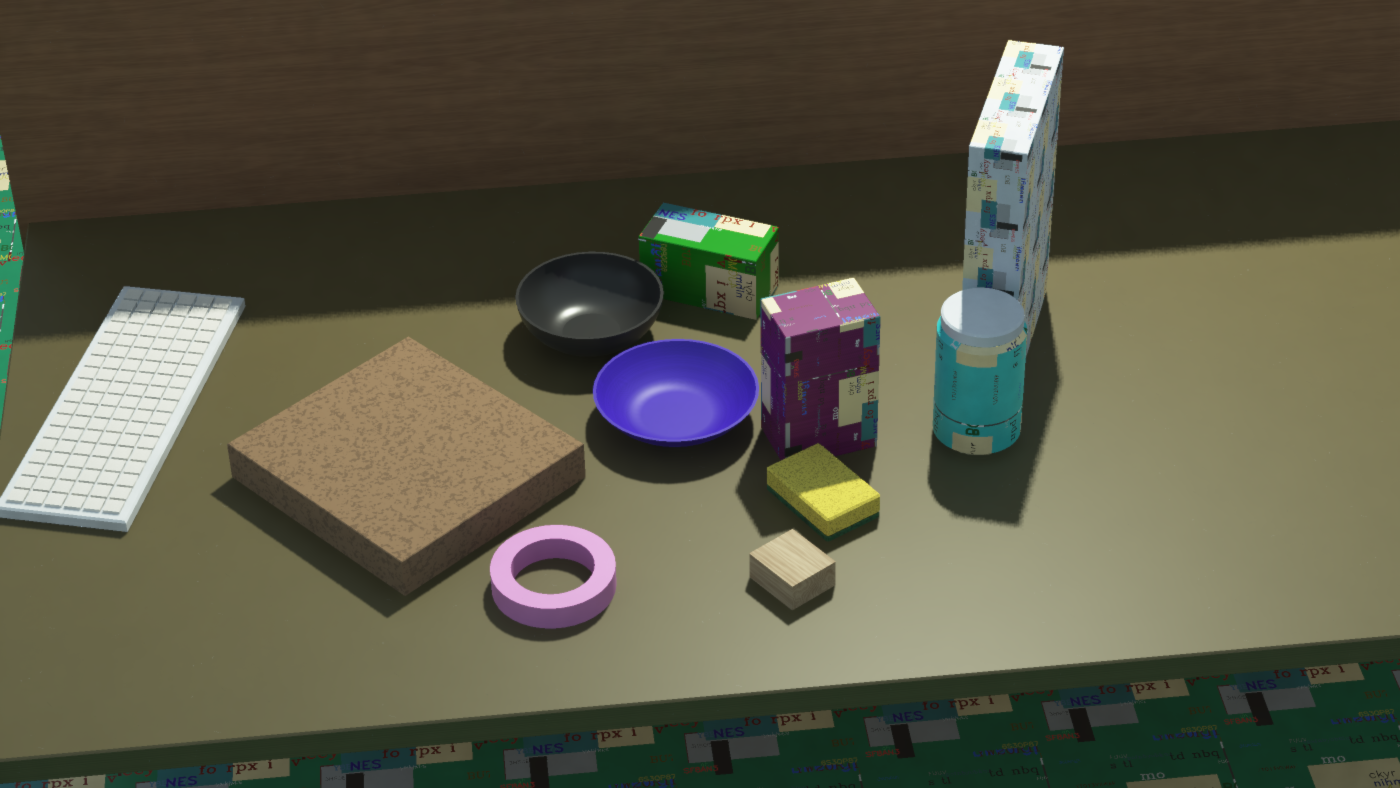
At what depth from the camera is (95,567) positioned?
8.610 feet

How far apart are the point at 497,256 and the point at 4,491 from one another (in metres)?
0.589

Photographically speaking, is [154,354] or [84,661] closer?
[84,661]

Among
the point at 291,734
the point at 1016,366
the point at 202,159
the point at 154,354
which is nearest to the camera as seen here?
the point at 291,734

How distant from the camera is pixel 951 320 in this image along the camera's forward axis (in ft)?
8.719

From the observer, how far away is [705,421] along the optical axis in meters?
2.771

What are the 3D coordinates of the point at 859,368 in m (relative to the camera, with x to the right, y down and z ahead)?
(0.149, -0.024, 2.675)

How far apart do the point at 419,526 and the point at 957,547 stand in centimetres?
49.3

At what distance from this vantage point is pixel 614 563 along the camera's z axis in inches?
101.57

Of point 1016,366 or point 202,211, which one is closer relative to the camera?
point 1016,366

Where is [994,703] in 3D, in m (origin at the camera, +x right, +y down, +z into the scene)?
(0.344, 0.362, 3.341)

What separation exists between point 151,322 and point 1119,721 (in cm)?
121.2

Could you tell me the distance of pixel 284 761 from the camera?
3286mm

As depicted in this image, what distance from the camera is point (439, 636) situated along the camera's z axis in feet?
8.345

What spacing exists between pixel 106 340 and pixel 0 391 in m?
1.033

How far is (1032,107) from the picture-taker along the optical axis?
8.764ft

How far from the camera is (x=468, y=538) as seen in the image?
8.590 ft
